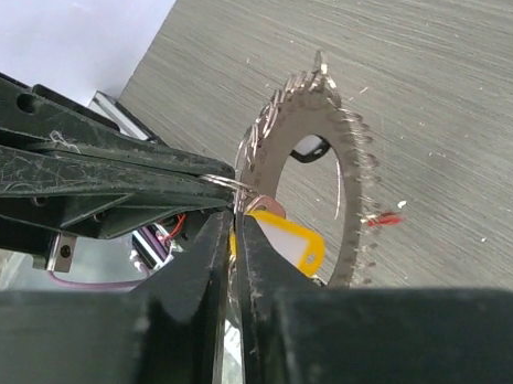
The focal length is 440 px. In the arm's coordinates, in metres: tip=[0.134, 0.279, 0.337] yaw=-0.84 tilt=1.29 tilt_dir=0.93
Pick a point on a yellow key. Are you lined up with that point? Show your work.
Yellow key: at (290, 240)
Spot straight below the gripper: (438, 289)
Gap right in the picture ~ 0.005 m (as if seen from straight overhead; perspective puts the point's pixel left of the landing spot)
Gap up in the picture ~ 0.000 m
Picture right, in the arm's axes = (cos(yaw), sin(yaw)) = (cos(-0.84), sin(-0.84)) = (0.667, -0.745)
Picture up, in the arm's axes = (-sin(yaw), cos(yaw)) = (0.745, 0.667)
Move = gap right * picture right + gap up * picture up = 0.005 * (0.667, -0.745) + 0.000 * (0.745, 0.667) = (0.003, -0.004) m
Target = tip + move = (0.134, 0.279) + (0.003, -0.004) = (0.137, 0.275) m
Distance to move = sqrt(0.003**2 + (-0.004)**2) = 0.005 m
Lined up (within 0.02 m)? 0.005 < 0.02, so yes
